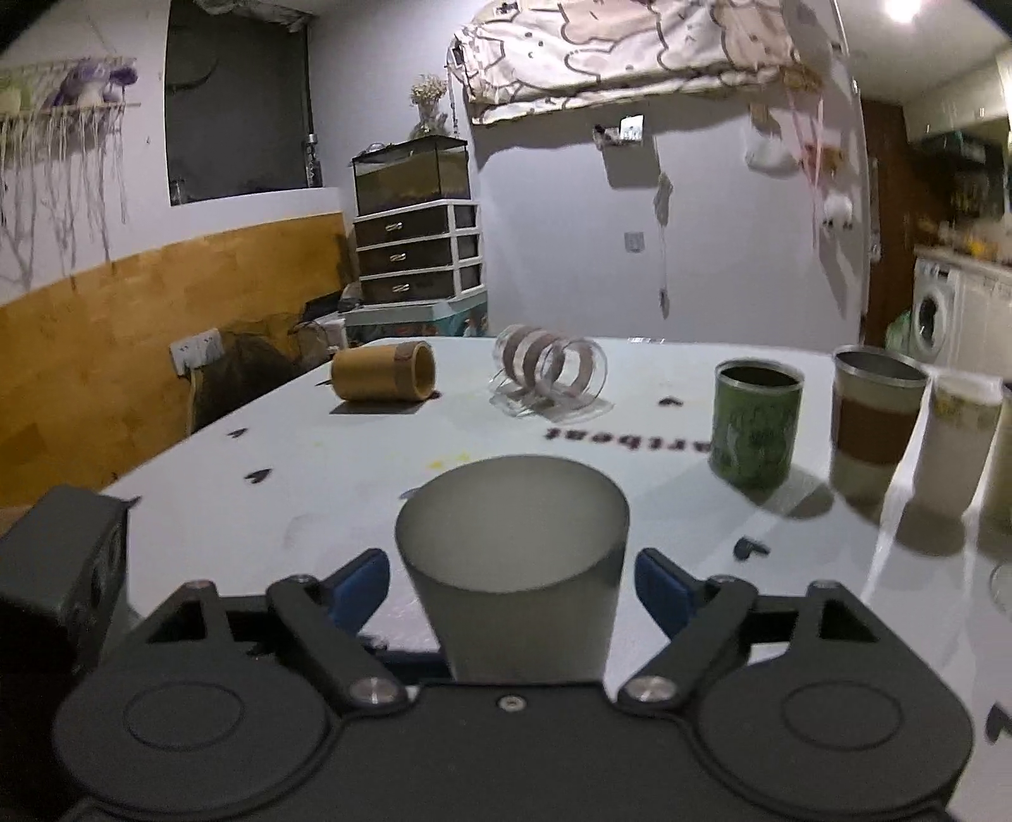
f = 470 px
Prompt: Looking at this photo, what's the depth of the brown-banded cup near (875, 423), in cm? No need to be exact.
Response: 26cm

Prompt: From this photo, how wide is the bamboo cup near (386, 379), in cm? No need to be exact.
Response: 7cm

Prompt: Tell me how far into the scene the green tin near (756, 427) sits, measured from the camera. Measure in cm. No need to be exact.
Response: 31cm

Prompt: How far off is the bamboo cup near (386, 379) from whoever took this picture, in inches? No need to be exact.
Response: 21in

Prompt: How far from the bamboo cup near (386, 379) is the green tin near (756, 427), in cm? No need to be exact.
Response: 40cm

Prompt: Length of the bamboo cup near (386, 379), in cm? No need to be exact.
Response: 13cm

